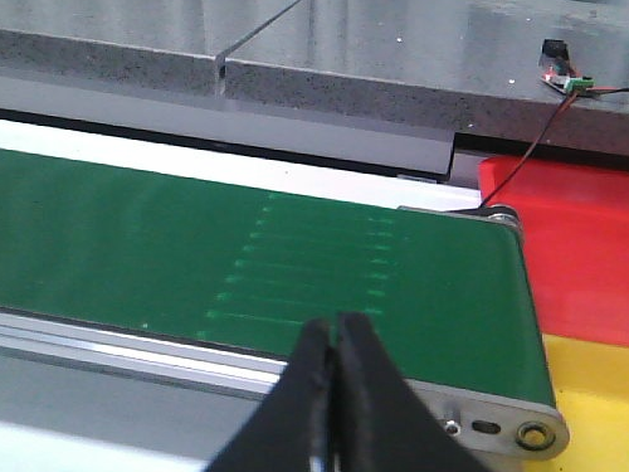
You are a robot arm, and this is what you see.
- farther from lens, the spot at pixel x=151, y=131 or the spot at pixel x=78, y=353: the spot at pixel x=151, y=131
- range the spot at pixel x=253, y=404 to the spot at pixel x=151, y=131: 0.379 m
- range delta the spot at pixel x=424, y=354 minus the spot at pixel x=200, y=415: -0.053 m
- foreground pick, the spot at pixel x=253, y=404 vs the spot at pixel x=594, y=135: the spot at pixel x=253, y=404
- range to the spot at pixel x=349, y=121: 0.576 m
